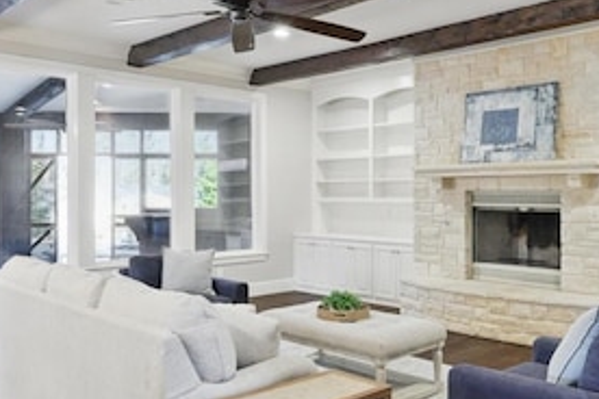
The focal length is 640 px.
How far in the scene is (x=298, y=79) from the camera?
26.3 ft

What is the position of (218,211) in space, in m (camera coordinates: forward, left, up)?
(8.72, 1.05, -0.17)

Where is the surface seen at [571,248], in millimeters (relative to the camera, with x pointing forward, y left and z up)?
(5683, -2540, -456)

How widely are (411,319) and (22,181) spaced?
16.9ft

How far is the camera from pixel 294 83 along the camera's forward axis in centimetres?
875

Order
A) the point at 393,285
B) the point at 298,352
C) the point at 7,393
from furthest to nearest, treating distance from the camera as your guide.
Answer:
the point at 393,285 > the point at 298,352 > the point at 7,393

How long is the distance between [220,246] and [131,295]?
19.1 feet

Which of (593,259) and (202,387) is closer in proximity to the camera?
(202,387)

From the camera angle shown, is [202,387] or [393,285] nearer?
[202,387]

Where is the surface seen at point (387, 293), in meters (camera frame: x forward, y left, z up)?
(7.71, -1.10, -1.16)

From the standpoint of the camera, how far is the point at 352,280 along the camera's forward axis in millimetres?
8148

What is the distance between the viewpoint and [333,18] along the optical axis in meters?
5.92

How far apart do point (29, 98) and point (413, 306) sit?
16.4 feet

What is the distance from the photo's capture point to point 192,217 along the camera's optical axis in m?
7.87

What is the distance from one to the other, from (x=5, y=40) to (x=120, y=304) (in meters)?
4.51

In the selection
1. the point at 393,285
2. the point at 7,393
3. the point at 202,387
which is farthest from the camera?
the point at 393,285

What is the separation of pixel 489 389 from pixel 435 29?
4.35 metres

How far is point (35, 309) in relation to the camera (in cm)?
348

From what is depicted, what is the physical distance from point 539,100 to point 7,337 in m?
4.77

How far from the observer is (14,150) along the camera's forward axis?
7.70m

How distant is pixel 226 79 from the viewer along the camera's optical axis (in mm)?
8226

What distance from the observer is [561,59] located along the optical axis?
577cm
